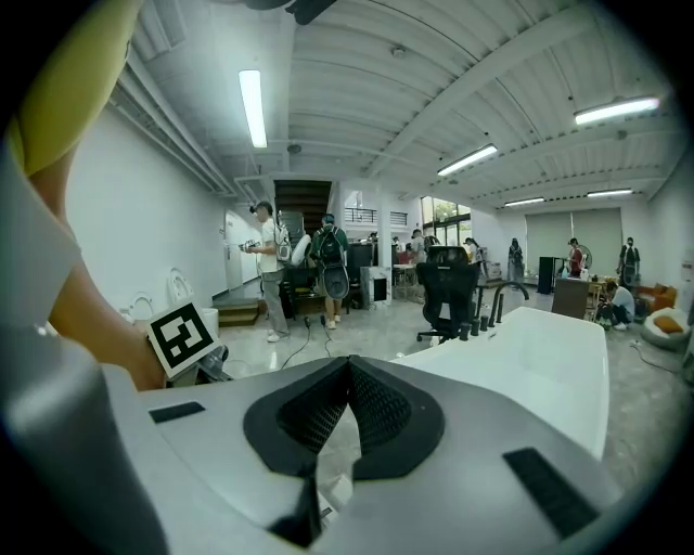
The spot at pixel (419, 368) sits 0.55 m from the camera.
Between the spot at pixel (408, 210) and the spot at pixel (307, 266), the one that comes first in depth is the spot at pixel (307, 266).
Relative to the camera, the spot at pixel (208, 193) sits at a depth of 2.47 m.
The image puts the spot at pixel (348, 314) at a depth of 2.80 m.
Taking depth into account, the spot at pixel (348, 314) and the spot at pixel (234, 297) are 2.61 m apart.
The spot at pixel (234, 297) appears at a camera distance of 3.26 m.
